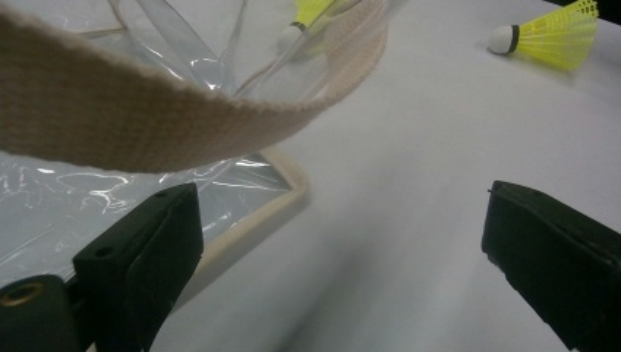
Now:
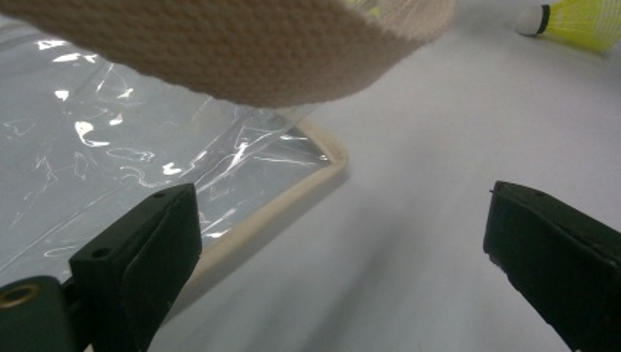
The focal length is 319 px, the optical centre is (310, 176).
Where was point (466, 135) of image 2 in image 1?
[432, 157]
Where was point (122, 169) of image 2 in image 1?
[82, 195]
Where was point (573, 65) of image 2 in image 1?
[541, 84]
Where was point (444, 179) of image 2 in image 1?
[406, 203]
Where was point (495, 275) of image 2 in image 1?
[450, 302]
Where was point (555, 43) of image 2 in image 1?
[526, 62]
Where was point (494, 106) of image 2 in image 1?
[461, 126]
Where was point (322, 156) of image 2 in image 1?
[283, 182]
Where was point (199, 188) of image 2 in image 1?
hidden
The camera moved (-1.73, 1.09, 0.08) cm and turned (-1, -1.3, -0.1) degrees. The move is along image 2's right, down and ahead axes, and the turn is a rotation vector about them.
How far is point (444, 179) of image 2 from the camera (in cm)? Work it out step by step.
Match in image 1: (406, 203)
Lens distortion: small
With the camera's turn undone = (406, 203) rotated by (1, 1.3, 0.1) degrees = (414, 198)
Parallax in x = 414 - 444 = -30 px
Pixels from centre = 414 - 310 = 104 px
Depth = (focal length × move right - pixels from centre × move ahead) / parallax = (319 × (-1.73) - 104 × 0.08) / (-30) = (-551.87 - 8.32) / (-30) = -560.19 / (-30) = 18.7 cm
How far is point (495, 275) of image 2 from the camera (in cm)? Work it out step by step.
Match in image 1: (450, 302)
Lens distortion: small
With the camera's turn undone = (450, 302) rotated by (1, 1.3, 0.1) degrees = (458, 297)
Parallax in x = 458 - 495 = -37 px
Pixels from centre = 458 - 310 = 148 px
Depth = (focal length × move right - pixels from centre × move ahead) / parallax = (319 × (-1.73) - 148 × 0.08) / (-37) = (-551.87 - 11.84) / (-37) = -563.71 / (-37) = 15.2 cm
